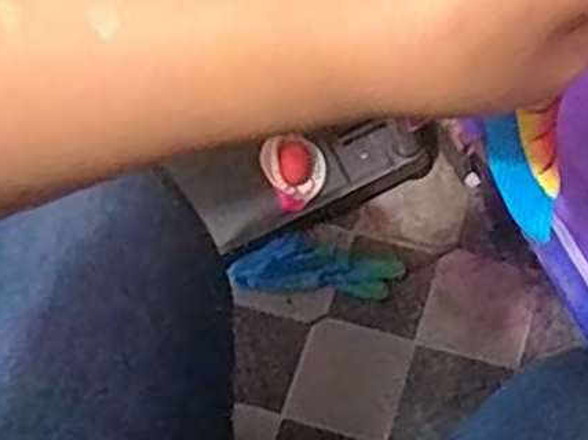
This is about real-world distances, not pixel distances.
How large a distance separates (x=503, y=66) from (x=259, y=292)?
0.74 metres

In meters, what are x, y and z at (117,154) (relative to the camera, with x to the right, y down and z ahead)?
(-0.044, -0.017, 0.249)

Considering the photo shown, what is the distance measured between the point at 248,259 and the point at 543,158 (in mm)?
651

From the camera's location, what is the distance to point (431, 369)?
897 mm

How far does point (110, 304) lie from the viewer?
517mm

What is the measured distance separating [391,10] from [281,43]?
0.098 ft

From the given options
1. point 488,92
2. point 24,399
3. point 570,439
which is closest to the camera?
point 488,92

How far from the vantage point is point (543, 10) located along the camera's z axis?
0.711 feet

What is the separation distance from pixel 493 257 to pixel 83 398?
0.53 metres

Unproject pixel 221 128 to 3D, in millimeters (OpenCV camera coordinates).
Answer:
(-18, -24, 244)

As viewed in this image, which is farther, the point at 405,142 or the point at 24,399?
the point at 405,142

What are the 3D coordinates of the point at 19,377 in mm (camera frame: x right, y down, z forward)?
(-137, 83, 500)

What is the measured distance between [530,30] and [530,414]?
26.4cm

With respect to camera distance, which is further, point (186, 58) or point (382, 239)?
point (382, 239)

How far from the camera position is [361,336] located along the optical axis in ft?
3.04

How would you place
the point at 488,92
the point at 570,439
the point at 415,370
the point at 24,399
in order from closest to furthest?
the point at 488,92, the point at 570,439, the point at 24,399, the point at 415,370

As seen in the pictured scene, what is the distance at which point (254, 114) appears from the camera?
24.3 centimetres

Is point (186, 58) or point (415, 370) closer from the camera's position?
point (186, 58)

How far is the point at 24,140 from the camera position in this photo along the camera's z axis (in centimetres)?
24.6

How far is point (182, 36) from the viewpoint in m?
0.24

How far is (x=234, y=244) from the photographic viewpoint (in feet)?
3.12

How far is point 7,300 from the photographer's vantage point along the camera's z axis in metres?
0.52

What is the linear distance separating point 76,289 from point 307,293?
0.45 meters
